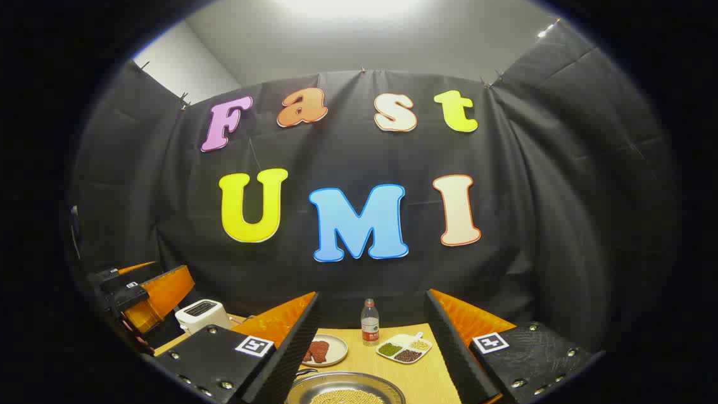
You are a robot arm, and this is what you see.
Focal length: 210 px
Q: The small bottle at (370, 322) and the point at (371, 235): which one is nearer to the camera?
A: Looks like the small bottle at (370, 322).
Q: Camera-to-point at (247, 191) range?
A: 29 inches.
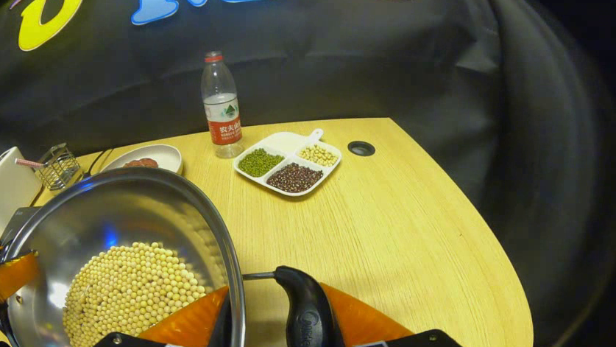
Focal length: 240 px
Q: The bottle at (220, 104) and the point at (207, 235): which one is nearer to the camera?
A: Looks like the point at (207, 235).
Q: Camera-to-point at (340, 214) range?
A: 13 inches.
